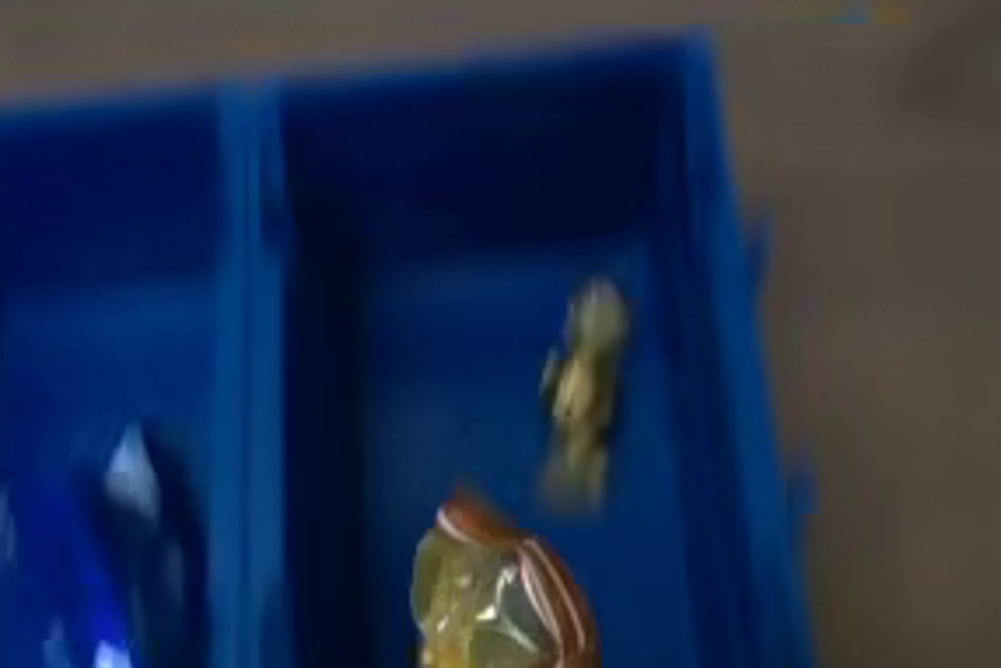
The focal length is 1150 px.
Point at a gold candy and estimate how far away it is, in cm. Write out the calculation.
Pixel: (589, 358)
Edges: (563, 501), (597, 280)
Size in the image = sqrt((597 - 563)^2 + (501 - 280)^2) = 224 px
Physical size: about 6.2 cm
Depth = focal length * physical size / size in the image = 1150 * 6.2 / 224 = 31.8 cm
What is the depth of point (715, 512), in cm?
23.9
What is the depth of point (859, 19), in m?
0.343
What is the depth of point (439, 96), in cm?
24.8
